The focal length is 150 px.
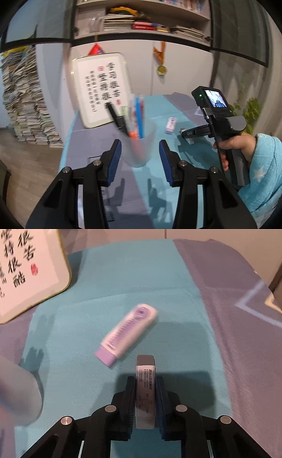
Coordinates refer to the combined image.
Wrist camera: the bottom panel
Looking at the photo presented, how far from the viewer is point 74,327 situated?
0.552 feet

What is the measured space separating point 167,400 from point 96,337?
0.107 meters

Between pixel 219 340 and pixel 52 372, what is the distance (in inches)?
7.48

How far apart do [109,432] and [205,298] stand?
0.585 feet

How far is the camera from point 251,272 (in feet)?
0.644

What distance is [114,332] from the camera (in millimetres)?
142

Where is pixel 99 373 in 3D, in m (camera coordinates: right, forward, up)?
(-0.041, 0.139, -0.030)

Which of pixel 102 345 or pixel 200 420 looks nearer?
pixel 200 420

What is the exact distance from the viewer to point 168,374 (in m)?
0.132

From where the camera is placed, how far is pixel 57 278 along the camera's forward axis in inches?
7.40

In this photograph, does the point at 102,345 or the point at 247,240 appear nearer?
the point at 102,345

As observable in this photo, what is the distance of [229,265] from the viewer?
207 mm

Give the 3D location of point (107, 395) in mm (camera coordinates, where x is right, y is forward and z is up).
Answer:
(-31, 128, -48)

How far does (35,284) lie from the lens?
180 mm

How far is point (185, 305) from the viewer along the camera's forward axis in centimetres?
16.7

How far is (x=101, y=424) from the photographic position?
64 mm

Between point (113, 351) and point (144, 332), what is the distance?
40mm

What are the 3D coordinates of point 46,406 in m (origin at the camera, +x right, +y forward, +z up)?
(-0.105, 0.125, -0.069)

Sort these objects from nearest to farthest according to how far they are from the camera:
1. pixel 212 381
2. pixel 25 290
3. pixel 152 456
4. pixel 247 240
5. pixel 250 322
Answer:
pixel 152 456
pixel 212 381
pixel 250 322
pixel 25 290
pixel 247 240

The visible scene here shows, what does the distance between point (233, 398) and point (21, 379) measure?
0.213m

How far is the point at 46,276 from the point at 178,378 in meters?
0.237

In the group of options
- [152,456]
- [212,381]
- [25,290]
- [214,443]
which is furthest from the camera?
[25,290]

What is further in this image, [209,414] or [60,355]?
[60,355]
